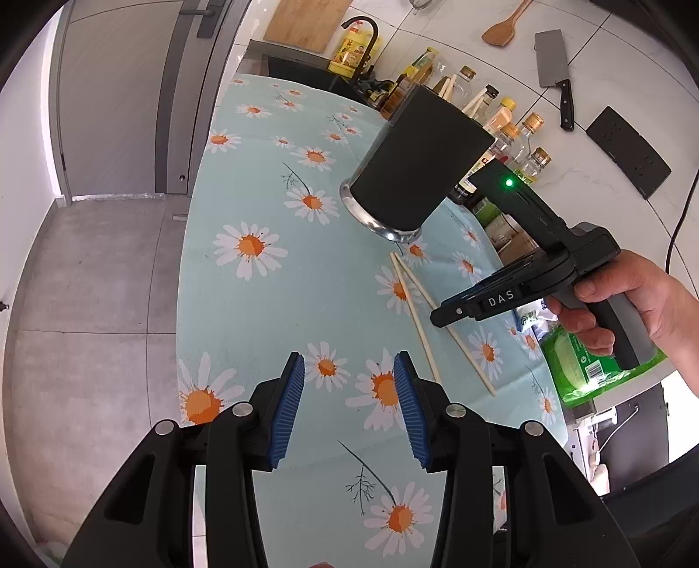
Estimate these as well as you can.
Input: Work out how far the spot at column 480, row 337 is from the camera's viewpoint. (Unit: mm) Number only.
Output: 289
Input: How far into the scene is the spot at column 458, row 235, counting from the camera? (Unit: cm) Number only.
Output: 40.1
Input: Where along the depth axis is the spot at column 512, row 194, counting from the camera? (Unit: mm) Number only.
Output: 152
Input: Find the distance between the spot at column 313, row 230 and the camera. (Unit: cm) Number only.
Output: 25.5
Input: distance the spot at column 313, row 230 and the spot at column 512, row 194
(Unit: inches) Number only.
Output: 7.1
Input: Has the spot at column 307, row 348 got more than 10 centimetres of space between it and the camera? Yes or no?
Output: yes
